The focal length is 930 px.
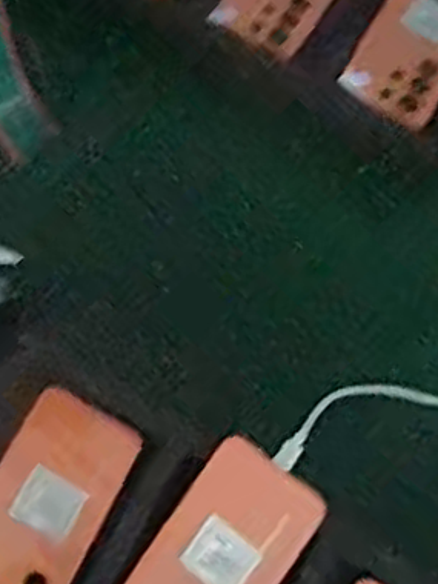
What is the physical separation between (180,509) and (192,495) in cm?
1.2

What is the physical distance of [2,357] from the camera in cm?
63.3

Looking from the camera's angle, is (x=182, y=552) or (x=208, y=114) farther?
(x=208, y=114)

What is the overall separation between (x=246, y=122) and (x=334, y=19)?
12.8cm

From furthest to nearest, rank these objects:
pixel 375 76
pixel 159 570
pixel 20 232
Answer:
pixel 375 76
pixel 20 232
pixel 159 570

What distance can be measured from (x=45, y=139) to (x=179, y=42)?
5.48 inches

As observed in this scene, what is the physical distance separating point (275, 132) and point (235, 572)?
316 mm

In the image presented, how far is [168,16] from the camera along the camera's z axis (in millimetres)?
744

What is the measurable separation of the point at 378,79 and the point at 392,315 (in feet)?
0.690

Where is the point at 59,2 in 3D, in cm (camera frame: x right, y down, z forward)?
(-13.0, -23.7, 73.1)

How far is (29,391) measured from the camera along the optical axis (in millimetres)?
636

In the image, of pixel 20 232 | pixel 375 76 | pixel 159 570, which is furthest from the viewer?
pixel 375 76

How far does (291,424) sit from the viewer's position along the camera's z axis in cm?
64.7

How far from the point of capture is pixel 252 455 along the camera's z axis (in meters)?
0.631

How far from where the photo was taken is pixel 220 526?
624 millimetres

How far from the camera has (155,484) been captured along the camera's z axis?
632 millimetres

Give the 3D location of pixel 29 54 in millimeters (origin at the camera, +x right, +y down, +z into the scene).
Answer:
(-148, -187, 707)

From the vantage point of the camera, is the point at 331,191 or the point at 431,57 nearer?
the point at 331,191

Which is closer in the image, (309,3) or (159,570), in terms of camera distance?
(159,570)

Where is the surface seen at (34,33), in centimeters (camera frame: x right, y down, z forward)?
(-14.6, -20.6, 71.2)

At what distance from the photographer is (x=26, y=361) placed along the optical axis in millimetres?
637

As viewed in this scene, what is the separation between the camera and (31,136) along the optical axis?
0.696 meters

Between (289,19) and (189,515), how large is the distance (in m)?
0.397
